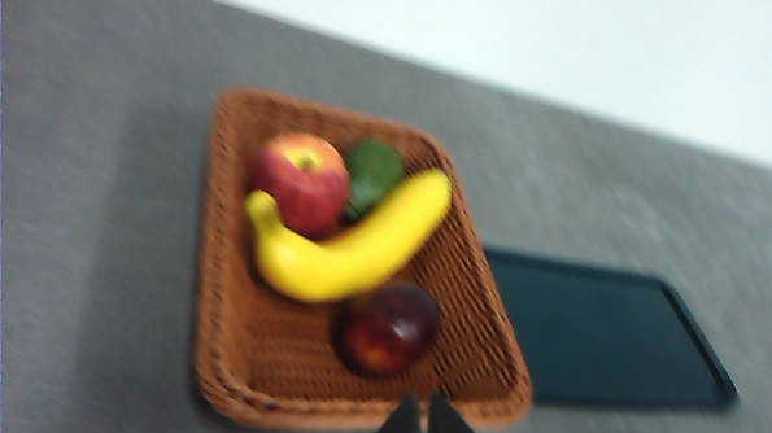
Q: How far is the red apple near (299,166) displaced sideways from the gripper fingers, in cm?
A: 8.5 centimeters to the left.
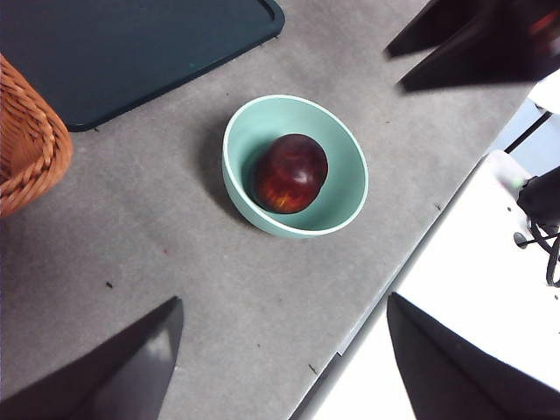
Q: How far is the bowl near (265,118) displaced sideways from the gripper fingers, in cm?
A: 1.9 centimeters to the left.
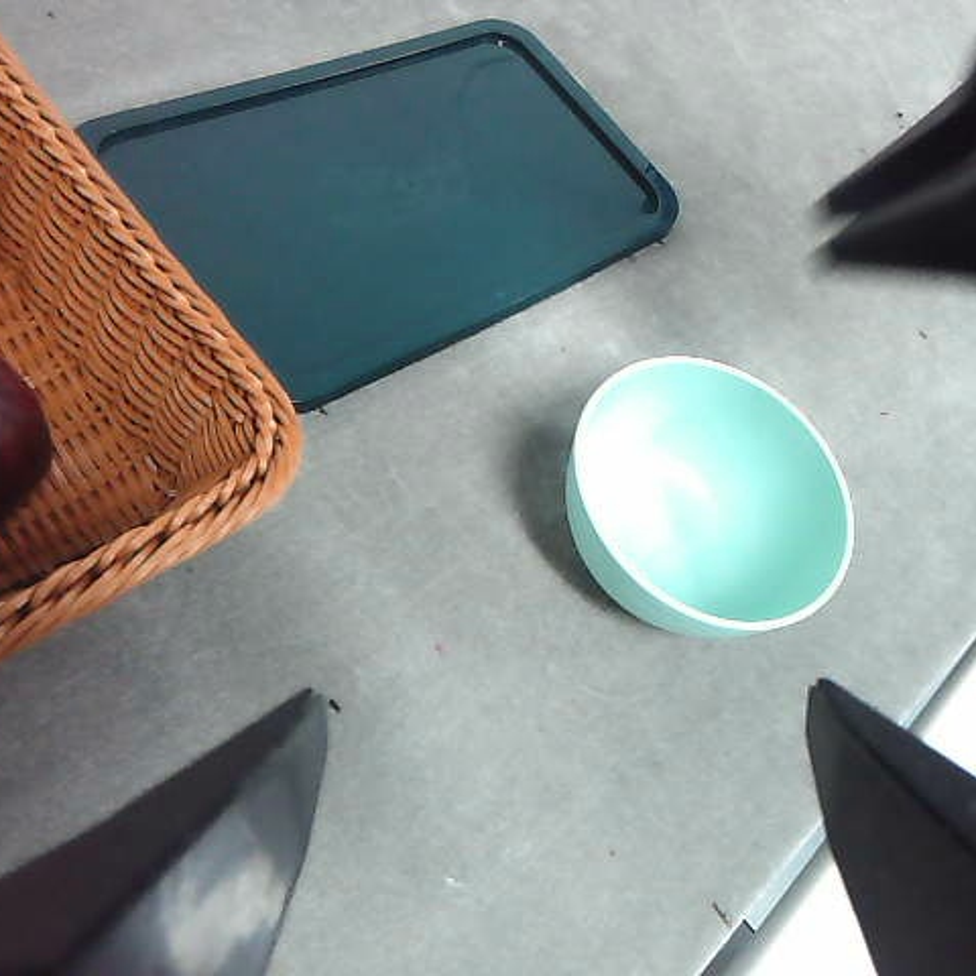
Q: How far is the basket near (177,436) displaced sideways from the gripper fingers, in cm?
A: 13.9 centimeters to the left.
